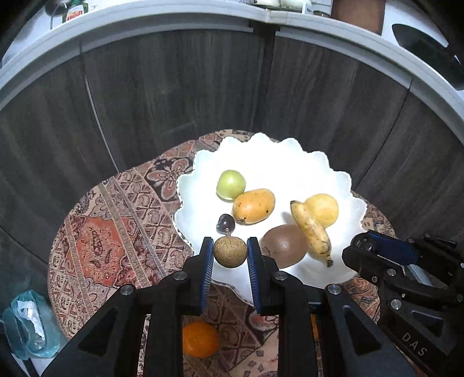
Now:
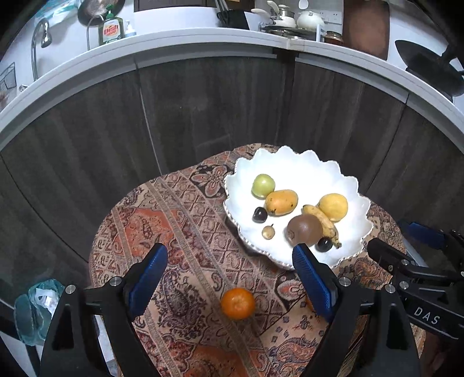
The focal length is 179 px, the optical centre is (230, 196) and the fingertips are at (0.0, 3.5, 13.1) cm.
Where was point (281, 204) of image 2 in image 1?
[253, 210]
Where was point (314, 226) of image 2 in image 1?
[297, 241]
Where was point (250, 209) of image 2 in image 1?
[213, 217]
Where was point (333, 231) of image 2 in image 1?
[326, 245]
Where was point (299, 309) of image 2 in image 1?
[275, 340]
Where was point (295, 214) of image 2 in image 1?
[273, 224]
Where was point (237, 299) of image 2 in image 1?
[197, 335]
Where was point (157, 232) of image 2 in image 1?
[108, 247]
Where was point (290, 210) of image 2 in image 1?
[264, 217]
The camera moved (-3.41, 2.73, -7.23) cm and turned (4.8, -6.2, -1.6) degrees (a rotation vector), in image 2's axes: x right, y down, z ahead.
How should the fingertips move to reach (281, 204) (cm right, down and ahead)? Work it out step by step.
Same point in image 1: (253, 210)
Lens distortion: small
Corrected for the turn = (253, 210) rotated by (-4.8, 6.2, 1.6) degrees = (273, 227)
Shift in y = 227 − 204 = 23 px
Pixels from centre = 227 − 196 = 31 px
Depth = (focal length × move down − pixels from centre × move ahead) / shift = (179 × 2.73 − 31 × (-7.23)) / 23 = (488.67 − (-224.13)) / 23 = 712.8 / 23 = 31.0 cm
Right of the camera ≈ 9.1 cm
Down from the camera ≈ 1.5 cm
Offset = (right, down, depth) − fingertips = (9.1, 1.5, 31.0) − (0.0, 3.5, 13.1) = (9.1, -2.0, 17.9) cm
Between the fingers? no
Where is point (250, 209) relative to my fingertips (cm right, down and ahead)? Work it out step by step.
Same point in image 1: (213, 217)
Lens distortion: small
Corrected for the turn = (213, 217) rotated by (-4.8, 6.2, 1.6) degrees = (232, 232)
Shift in y = 232 − 209 = 23 px
Pixels from centre = 232 − 196 = 36 px
Depth = (focal length × move down − pixels from centre × move ahead) / shift = (179 × 2.73 − 36 × (-7.23)) / 23 = (488.67 − (-260.28)) / 23 = 748.95 / 23 = 32.6 cm
Right of the camera = (x − centre x) × depth / focal length = (250 − 230) × 32.6 / 179 = 3.6 cm
Down from the camera = (y − centre y) × depth / focal length = (209 − 196) × 32.6 / 179 = 2.4 cm
Offset = (right, down, depth) − fingertips = (3.6, 2.4, 32.6) − (0.0, 3.5, 13.1) = (3.6, -1.1, 19.5) cm
Between the fingers? no
